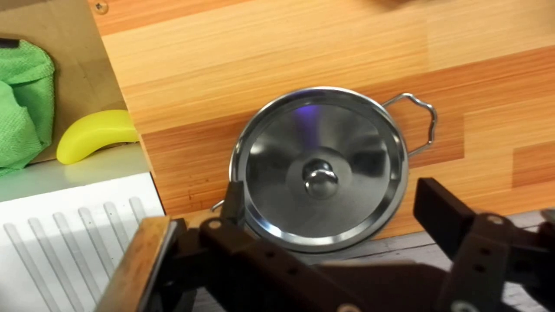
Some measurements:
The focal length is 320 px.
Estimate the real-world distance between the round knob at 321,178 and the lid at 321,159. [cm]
1.1 cm.
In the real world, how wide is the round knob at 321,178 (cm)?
1.9 cm.
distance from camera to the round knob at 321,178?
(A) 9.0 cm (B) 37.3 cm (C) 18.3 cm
C
